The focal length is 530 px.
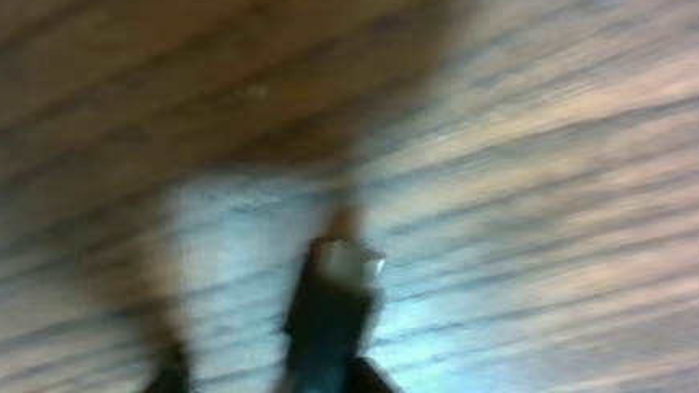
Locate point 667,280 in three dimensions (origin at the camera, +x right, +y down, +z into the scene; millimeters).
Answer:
(56, 15, 102)

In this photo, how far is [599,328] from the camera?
107 mm

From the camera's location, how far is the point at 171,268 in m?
0.080

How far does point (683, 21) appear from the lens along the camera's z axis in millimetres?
74

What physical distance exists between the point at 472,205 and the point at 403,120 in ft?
0.064

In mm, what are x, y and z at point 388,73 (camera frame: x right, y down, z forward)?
(5, -16, 69)

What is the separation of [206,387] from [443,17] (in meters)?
0.076

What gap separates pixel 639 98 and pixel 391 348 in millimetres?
57

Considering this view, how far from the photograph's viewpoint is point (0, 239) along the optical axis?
71mm

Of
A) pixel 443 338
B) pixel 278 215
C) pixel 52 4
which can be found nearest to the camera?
pixel 52 4

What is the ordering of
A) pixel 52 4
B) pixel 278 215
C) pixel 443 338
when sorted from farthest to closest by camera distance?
pixel 443 338 > pixel 278 215 > pixel 52 4

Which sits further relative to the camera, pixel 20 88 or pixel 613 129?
pixel 613 129

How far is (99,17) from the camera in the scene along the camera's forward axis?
5.8cm

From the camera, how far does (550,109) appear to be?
0.077 metres

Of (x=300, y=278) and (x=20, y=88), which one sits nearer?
(x=20, y=88)

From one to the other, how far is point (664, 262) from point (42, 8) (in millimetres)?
105

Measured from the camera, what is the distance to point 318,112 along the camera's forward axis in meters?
0.070

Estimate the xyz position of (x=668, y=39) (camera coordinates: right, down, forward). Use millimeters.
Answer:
(42, -21, 75)

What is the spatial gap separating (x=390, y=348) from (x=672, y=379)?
0.064 meters

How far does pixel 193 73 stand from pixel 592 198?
64 mm

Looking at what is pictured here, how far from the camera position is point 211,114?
0.221 feet

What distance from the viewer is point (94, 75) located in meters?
0.061

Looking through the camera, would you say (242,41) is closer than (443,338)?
Yes
